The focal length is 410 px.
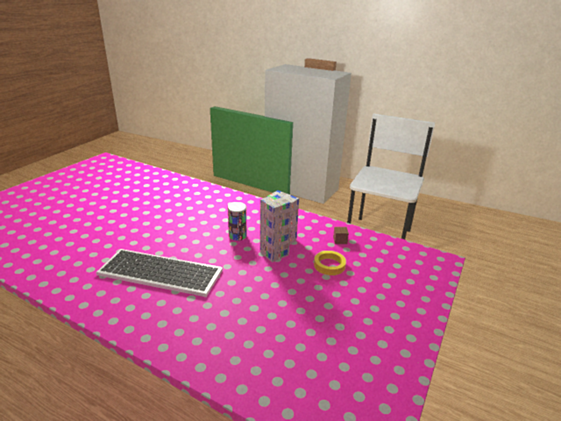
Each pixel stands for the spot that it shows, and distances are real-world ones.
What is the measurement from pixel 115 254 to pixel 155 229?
0.654 feet

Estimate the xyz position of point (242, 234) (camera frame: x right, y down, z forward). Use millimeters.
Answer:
(-133, 84, 1430)

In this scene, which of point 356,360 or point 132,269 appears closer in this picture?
point 356,360

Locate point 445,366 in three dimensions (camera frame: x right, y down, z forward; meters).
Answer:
(0.820, 0.772, 2.032)

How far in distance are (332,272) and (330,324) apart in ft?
0.70

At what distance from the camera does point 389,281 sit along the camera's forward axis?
1267mm

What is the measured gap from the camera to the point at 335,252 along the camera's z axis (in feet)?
4.45

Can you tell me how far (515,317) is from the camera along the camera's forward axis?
92.64 inches

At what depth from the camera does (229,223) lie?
4.645 feet

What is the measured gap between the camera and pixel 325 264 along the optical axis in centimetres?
133.5

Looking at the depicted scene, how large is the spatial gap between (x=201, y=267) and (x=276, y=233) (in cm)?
25.6

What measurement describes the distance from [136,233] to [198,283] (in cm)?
39.6

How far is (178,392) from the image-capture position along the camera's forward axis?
1.86 meters

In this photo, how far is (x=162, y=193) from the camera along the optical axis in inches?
68.48

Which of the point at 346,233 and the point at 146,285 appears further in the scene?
the point at 346,233

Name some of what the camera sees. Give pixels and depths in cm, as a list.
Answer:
- box (274, 227): 127.5 cm
- block (340, 235): 142.4 cm
- keyboard (161, 272): 124.7 cm

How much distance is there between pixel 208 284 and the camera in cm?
120.5
